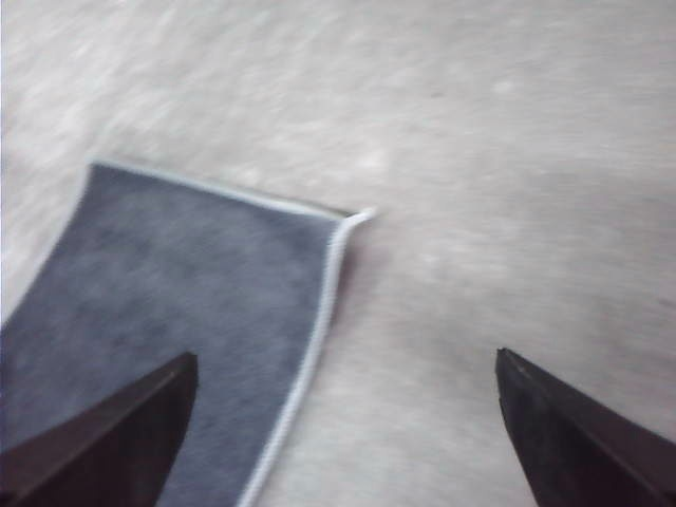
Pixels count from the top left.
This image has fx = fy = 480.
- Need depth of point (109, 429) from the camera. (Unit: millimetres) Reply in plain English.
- The depth is 85 mm.
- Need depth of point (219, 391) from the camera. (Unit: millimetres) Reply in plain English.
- The depth is 271 mm.
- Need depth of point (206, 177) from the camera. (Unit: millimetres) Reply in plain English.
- The depth is 345 mm.
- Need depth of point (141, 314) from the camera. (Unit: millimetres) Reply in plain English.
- The depth is 314 mm.
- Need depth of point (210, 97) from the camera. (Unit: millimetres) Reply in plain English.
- The depth is 380 mm.
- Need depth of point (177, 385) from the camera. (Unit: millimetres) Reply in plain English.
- The depth is 109 mm.
